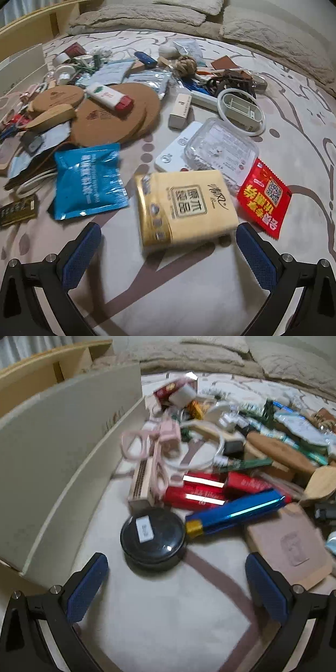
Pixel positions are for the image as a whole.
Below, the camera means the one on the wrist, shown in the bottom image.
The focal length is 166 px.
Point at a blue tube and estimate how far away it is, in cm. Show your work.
Position in the image: (234, 512)
Endpoints: (233, 500), (240, 523)
Span in the image = √((240 − 233)² + (523 − 500)²) = 24 px
Real span ≈ 1.8 cm
Distance = focal length × real span / span in the image = 166 × 1.8 / 24 = 12.5 cm
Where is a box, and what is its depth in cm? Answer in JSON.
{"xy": [50, 451], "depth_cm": 8.5}
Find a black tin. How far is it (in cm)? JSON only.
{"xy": [153, 539], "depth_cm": 11.2}
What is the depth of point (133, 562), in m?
0.118
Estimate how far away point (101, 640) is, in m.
0.079
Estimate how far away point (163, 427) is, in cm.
19.0
